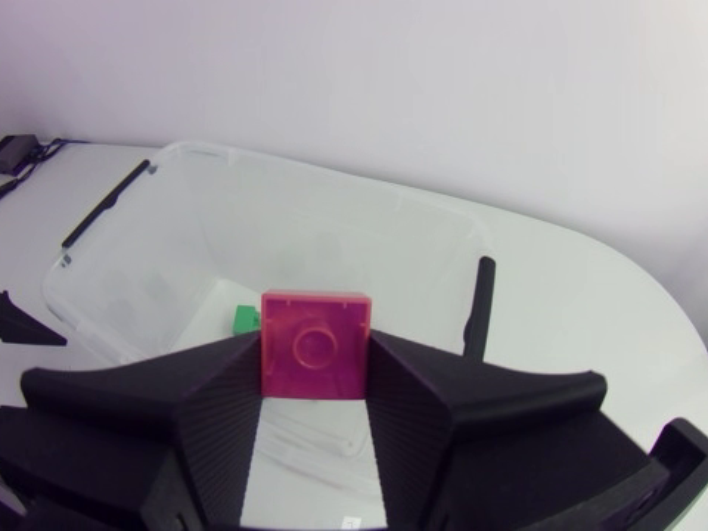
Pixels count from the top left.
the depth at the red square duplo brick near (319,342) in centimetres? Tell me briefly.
Maybe 9.4 centimeters.
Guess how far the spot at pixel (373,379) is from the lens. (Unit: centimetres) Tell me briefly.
About 8.7 centimeters from the camera.
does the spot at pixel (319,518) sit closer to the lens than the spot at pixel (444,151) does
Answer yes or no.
Yes.
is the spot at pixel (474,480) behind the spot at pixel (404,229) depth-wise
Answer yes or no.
No.
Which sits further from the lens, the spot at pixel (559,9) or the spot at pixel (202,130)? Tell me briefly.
The spot at pixel (202,130).
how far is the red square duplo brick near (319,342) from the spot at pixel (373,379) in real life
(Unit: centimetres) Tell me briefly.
I'd say 1.9 centimeters.
